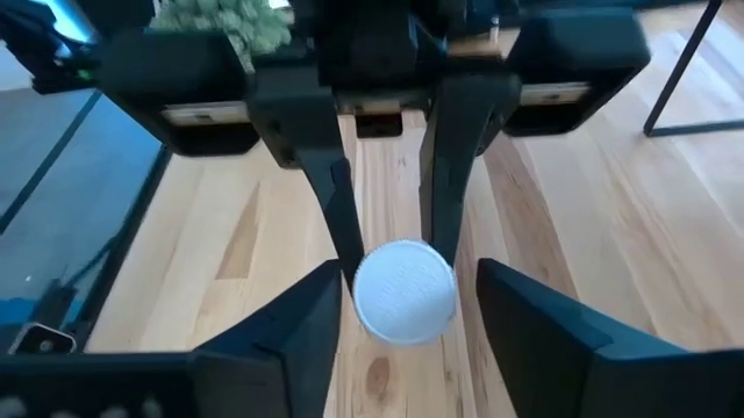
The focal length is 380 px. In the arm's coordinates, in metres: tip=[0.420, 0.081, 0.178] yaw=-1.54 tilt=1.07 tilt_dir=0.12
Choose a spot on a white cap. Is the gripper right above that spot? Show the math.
White cap: pixel (402, 289)
Where the gripper would land: (415, 274)
Gap right in the image ~ -0.002 m
Gap up in the image ~ -0.010 m
Image right, in the arm's axes = (cos(yaw), sin(yaw)) = (cos(-1.54), sin(-1.54)) = (0.031, -1.000)
Image up, in the arm's axes = (-sin(yaw), cos(yaw)) = (1.000, 0.031)
Move = gap right * image right + gap up * image up = -0.002 * (0.031, -1.000) + (-0.010) * (1.000, 0.031) = (-0.010, 0.002) m
Goal = tip + move = (0.420, 0.081) + (-0.010, 0.002) = (0.410, 0.083) m
Length of the move = sqrt((-0.010)**2 + 0.002**2) = 0.010 m
Lined up (within 0.02 m)? 0.010 < 0.02, so yes
